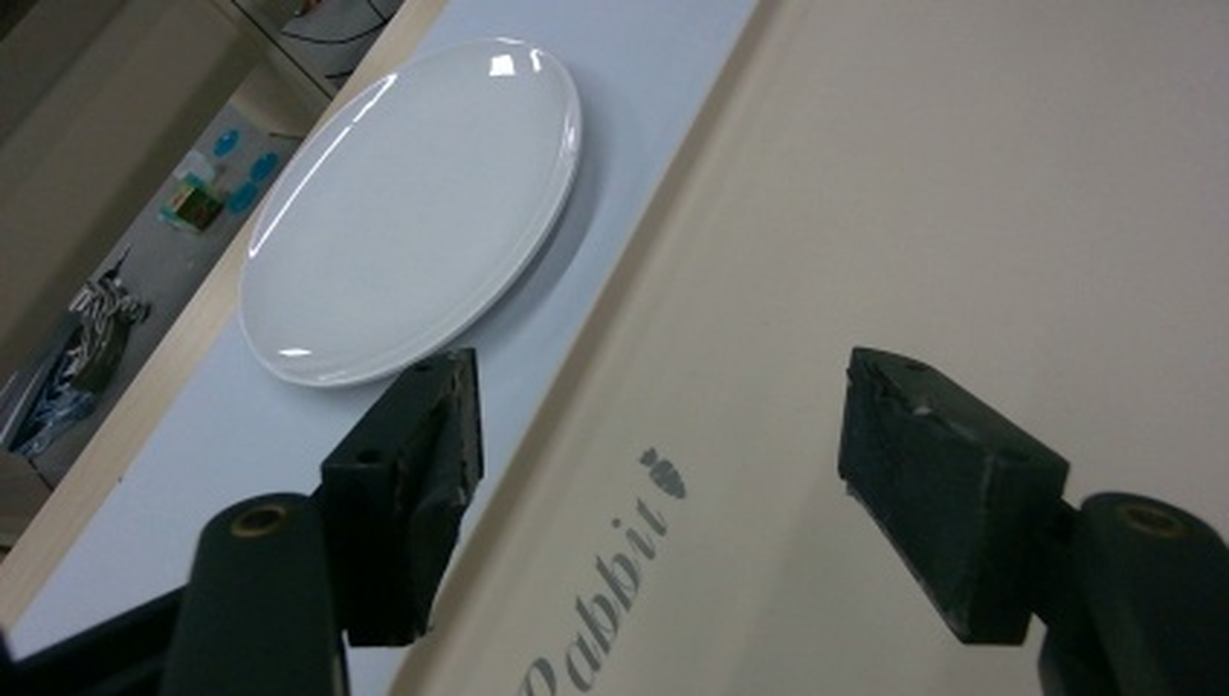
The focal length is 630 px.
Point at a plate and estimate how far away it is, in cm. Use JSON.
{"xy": [404, 204], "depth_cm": 32.6}
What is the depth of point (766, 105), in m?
0.26
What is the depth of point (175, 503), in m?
0.30
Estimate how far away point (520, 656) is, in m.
0.20
